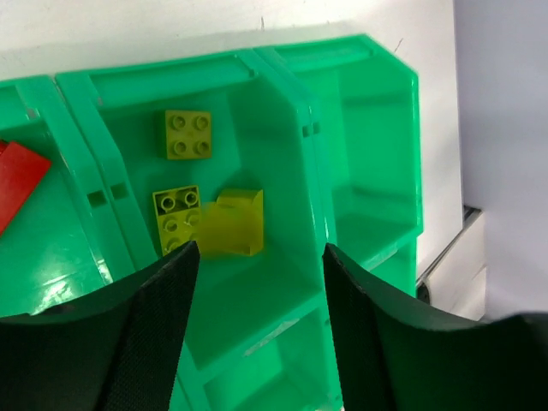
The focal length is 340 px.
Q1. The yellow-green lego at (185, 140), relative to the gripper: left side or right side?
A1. Left, judging by the image.

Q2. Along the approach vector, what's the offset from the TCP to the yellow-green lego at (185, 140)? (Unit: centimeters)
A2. 8.9 centimetres or so.

